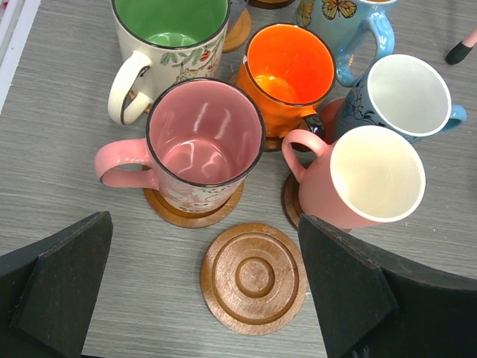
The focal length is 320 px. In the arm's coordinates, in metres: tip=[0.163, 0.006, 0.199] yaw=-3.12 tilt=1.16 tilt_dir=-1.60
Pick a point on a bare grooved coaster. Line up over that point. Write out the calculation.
Bare grooved coaster: pixel (253, 280)
Where the gripper would land: (185, 250)
Gap right in the picture ≈ 0.069 m
Gap up in the picture ≈ -0.031 m
Picture right, in the arm's axes = (cos(yaw), sin(yaw)) = (cos(-3.12), sin(-3.12)) = (-1.000, -0.022)
Picture up, in the arm's axes = (-sin(yaw), cos(yaw)) = (0.022, -1.000)
Move = gap right * picture right + gap up * picture up = 0.069 * (-1.000, -0.022) + (-0.031) * (0.022, -1.000) = (-0.070, 0.029) m
New position = tip + move = (0.163, 0.006) + (-0.070, 0.029) = (0.093, 0.035) m
Length of the move = sqrt((-0.070)^2 + 0.029^2) = 0.076 m
Lined up already (within 0.02 m)? 0.076 >= 0.02, so no
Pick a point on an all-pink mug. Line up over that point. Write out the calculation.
All-pink mug: pixel (200, 149)
Where the gripper would land: (185, 250)
Gap right in the picture ≈ 0.013 m
Gap up in the picture ≈ 0.102 m
Picture right, in the arm's axes = (cos(yaw), sin(yaw)) = (cos(-3.12), sin(-3.12)) = (-1.000, -0.022)
Picture up, in the arm's axes = (-sin(yaw), cos(yaw)) = (0.022, -1.000)
Move = gap right * picture right + gap up * picture up = 0.013 * (-1.000, -0.022) + 0.102 * (0.022, -1.000) = (-0.011, -0.102) m
New position = tip + move = (0.163, 0.006) + (-0.011, -0.102) = (0.152, -0.096) m
Length of the move = sqrt((-0.011)^2 + (-0.102)^2) = 0.103 m
Lined up already (within 0.02 m)? 0.103 >= 0.02, so no
